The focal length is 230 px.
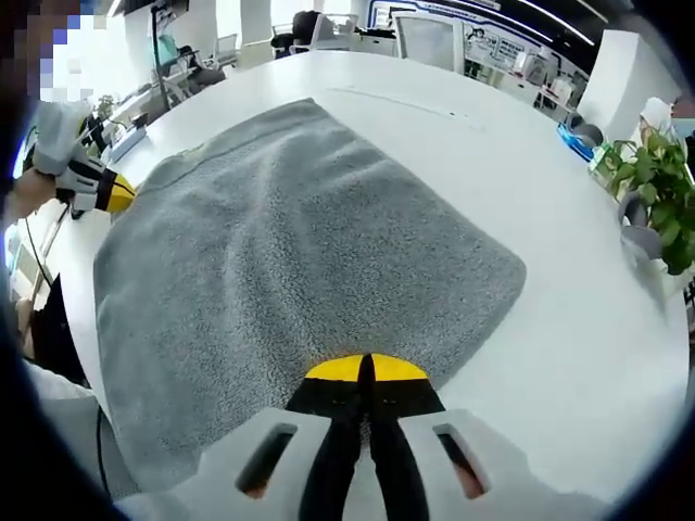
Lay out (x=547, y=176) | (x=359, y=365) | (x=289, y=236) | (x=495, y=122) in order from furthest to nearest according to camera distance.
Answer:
(x=495, y=122)
(x=547, y=176)
(x=289, y=236)
(x=359, y=365)

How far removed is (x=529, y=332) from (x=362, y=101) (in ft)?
1.25

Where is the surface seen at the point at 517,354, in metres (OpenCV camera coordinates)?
(0.110, 0.070, 0.121)

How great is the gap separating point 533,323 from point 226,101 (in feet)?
1.93

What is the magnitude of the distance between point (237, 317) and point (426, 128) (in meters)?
0.31

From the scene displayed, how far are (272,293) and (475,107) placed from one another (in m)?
0.52

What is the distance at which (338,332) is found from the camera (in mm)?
119

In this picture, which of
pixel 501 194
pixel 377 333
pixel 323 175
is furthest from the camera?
pixel 501 194

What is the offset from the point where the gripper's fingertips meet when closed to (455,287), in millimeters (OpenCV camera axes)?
(49, -35, 7)

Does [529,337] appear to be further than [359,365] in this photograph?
Yes

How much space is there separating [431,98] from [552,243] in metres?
0.36

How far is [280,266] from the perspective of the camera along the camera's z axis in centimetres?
13.6

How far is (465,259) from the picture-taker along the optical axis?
0.477 feet

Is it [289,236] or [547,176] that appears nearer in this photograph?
[289,236]

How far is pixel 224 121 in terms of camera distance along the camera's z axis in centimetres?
27.8

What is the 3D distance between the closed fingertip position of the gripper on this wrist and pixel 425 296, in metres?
0.04

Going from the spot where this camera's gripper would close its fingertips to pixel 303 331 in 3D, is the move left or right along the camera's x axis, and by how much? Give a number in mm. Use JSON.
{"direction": "left", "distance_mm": 41}

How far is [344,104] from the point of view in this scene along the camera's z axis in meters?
0.30

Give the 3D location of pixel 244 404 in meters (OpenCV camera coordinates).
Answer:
(-0.061, 0.080, 0.092)

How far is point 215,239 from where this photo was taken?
0.15 meters

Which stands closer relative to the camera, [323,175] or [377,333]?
[377,333]

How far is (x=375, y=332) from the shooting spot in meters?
0.12

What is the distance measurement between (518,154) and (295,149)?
33.1cm

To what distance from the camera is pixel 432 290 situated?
13.4 centimetres

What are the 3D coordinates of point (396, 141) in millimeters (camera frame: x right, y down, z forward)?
(44, -131, 243)

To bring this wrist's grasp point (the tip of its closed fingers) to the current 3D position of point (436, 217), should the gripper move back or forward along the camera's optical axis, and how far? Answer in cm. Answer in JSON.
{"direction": "forward", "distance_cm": 3.8}

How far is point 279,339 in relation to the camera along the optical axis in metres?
0.11
